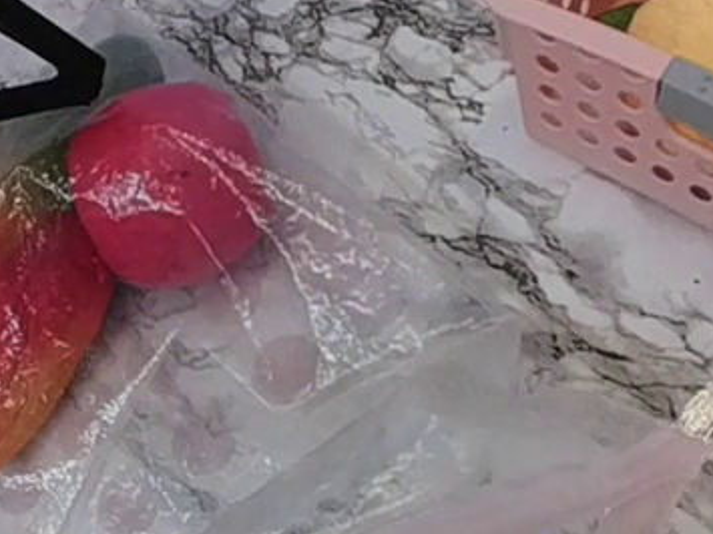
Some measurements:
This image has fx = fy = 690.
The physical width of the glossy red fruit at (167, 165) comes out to 0.06 m.
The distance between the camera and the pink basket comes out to 0.20 m.
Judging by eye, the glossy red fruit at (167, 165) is 0.22 m from the camera.
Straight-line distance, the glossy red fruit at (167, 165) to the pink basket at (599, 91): 0.14 m.
